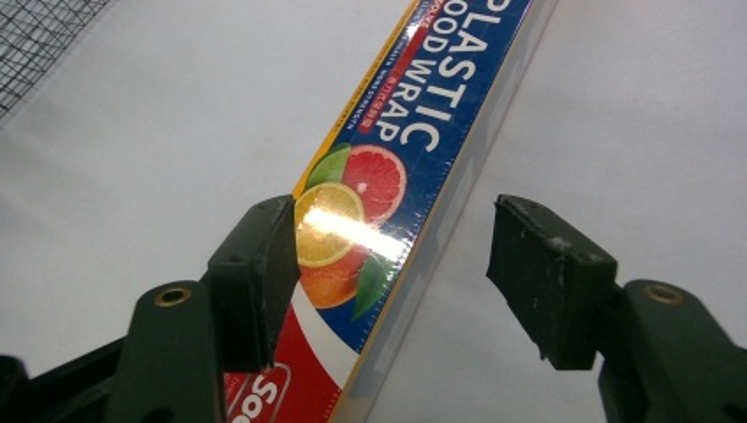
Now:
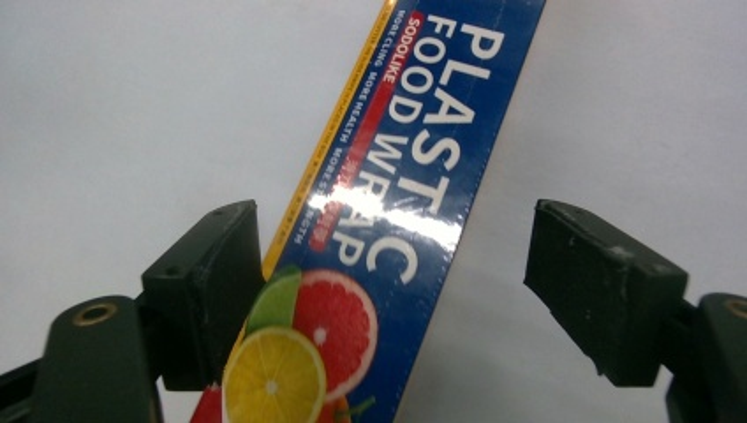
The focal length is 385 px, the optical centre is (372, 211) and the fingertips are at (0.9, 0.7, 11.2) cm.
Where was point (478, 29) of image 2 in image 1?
out of view
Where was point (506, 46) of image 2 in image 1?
[513, 2]
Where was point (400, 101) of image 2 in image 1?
[432, 39]
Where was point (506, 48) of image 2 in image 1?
[513, 3]
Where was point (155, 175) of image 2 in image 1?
[233, 128]
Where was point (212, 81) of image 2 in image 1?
[285, 63]
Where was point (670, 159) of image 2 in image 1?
[662, 111]
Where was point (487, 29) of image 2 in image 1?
out of view
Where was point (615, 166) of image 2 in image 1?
[614, 118]
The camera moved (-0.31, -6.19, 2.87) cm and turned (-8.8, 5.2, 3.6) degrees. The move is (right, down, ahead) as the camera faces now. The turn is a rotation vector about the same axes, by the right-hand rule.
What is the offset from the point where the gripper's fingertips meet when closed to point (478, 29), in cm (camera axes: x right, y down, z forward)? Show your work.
Same point in image 1: out of view, so can't triangulate
Depth ≈ 12.1 cm
Right of the camera = (x - centre x) × depth / focal length = (478 - 372) × 12.1 / 385 = 3.3 cm
Down from the camera = (y - centre y) × depth / focal length = (29 - 211) × 12.1 / 385 = -5.7 cm
From the fingertips = (right, down, depth) - fingertips = (3.3, -5.7, 12.1) - (0.9, 0.7, 11.2) = (2.4, -6.4, 0.9) cm
Would the fingertips close on that exact spot? no
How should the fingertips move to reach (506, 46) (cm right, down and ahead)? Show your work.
Same point in image 1: (513, 2)
Lens distortion: small
With the camera's turn undone = (513, 2) rotated by (8.8, -5.2, -3.6) degrees = (471, -83)
Disparity in y = -83 - 46 = -129 px
Pixels from centre = -83 - 211 = -294 px
Depth = (focal length × move down - pixels from centre × move ahead) / disparity = (385 × (-6.19) - (-294) × 2.87) / (-129) = (-2383.15 - (-843.78)) / (-129) = -1539.37 / (-129) = 11.9 cm
Right of the camera = (x - centre x) × depth / focal length = (506 - 372) × 11.9 / 385 = 4.1 cm
Down from the camera = (y - centre y) × depth / focal length = (46 - 211) × 11.9 / 385 = -5.1 cm
From the fingertips = (right, down, depth) - fingertips = (4.1, -5.1, 11.9) - (0.9, 0.7, 11.2) = (3.2, -5.8, 0.7) cm
Would the fingertips close on that exact spot? no
